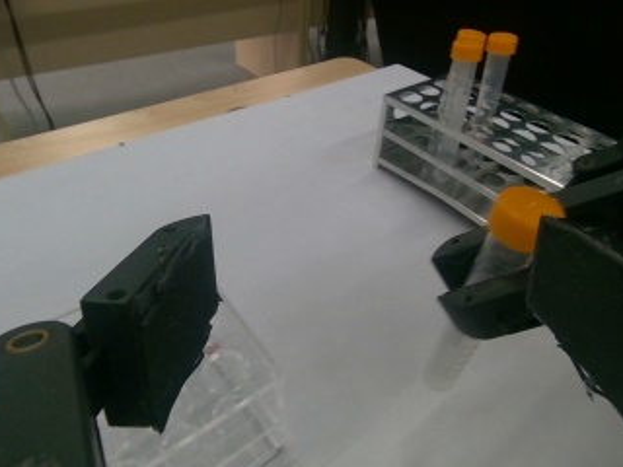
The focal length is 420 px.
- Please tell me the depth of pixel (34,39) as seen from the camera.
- It's about 1283 mm away.
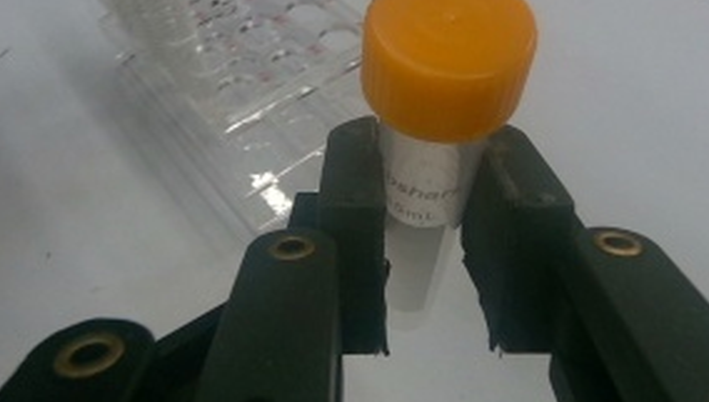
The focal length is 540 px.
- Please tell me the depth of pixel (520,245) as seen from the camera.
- It's about 76 mm away.
